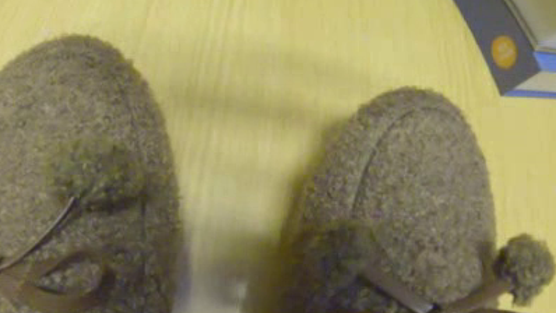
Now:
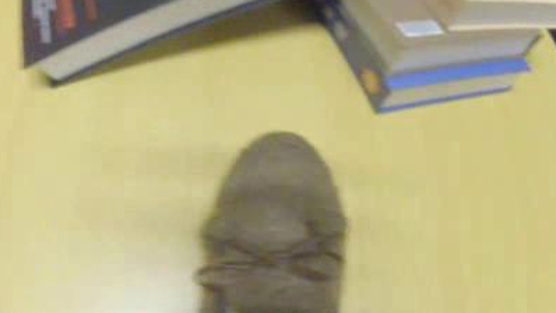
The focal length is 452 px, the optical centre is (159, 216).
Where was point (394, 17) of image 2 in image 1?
out of view
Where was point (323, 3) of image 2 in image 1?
out of view
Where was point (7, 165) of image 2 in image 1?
out of view
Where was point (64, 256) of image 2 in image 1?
hidden
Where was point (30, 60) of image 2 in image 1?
out of view
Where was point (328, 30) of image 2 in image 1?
out of view
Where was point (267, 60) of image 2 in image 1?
out of view
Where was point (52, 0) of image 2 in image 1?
out of view
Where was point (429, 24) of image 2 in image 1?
out of view
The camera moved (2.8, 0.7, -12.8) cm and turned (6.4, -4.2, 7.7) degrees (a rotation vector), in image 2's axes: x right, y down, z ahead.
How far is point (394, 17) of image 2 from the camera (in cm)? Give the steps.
Match in image 1: out of view, so can't triangulate
Depth by eye ~ 24.9 cm
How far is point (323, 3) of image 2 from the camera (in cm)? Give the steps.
Match in image 1: out of view, so can't triangulate
Depth by eye ~ 33.9 cm
